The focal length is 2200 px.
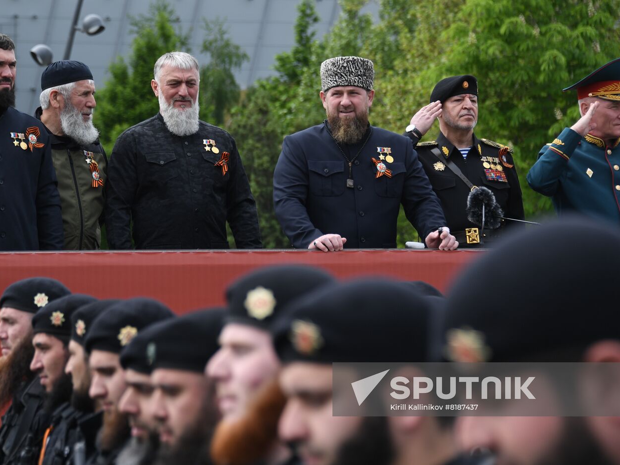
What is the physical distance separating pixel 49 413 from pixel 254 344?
3459 mm

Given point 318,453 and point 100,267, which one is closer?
point 318,453

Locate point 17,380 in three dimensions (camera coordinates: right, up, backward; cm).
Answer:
(-120, -61, -905)

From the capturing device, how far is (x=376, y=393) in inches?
162

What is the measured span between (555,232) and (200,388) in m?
2.22

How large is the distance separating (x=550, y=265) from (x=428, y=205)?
1050cm

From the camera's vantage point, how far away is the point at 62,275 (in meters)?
11.7

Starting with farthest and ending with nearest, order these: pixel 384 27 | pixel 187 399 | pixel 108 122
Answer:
pixel 384 27
pixel 108 122
pixel 187 399

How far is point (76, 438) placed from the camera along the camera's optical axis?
23.9 feet

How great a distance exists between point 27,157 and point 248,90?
53.9 meters

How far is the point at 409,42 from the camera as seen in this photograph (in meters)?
50.3

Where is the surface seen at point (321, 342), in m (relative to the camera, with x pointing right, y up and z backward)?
(0.02, -0.20, -4.02)

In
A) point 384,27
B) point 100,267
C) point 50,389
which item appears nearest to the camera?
point 50,389

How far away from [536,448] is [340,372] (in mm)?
955

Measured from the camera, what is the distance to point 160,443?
214 inches

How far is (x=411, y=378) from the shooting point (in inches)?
163

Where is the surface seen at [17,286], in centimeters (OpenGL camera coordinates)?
(-124, -23, -935)

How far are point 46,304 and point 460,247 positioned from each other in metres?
5.52

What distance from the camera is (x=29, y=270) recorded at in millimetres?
11686

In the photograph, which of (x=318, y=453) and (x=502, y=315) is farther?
(x=318, y=453)

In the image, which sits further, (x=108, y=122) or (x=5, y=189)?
(x=108, y=122)

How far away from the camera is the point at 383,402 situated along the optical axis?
412 centimetres

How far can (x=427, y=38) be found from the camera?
45.9m
